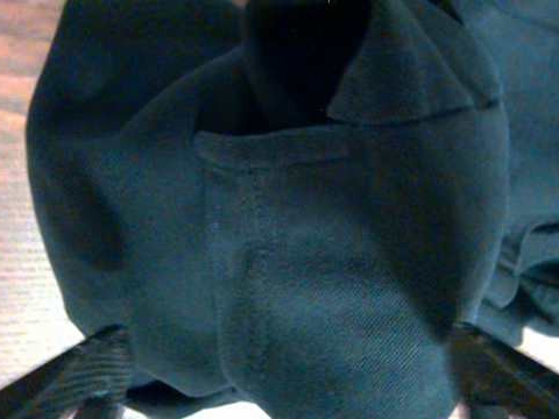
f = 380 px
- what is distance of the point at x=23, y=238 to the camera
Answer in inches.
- 6.2 in
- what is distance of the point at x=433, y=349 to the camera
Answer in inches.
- 3.7 in
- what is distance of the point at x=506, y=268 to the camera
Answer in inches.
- 6.7 in
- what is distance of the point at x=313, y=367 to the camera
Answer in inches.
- 4.0 in
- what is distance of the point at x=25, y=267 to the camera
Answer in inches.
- 6.3 in
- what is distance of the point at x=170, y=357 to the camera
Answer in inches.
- 4.9 in
